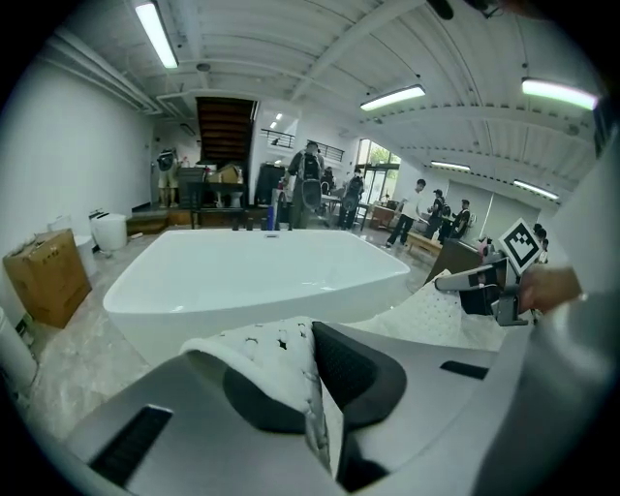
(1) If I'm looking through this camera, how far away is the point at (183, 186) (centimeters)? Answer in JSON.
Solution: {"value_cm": 233}
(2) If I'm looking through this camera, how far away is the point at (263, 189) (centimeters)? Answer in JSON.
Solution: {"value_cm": 320}
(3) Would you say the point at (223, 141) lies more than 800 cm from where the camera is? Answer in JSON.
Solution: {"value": false}
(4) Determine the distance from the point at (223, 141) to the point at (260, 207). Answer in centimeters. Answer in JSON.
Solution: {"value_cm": 246}
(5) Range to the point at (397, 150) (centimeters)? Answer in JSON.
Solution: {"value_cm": 399}
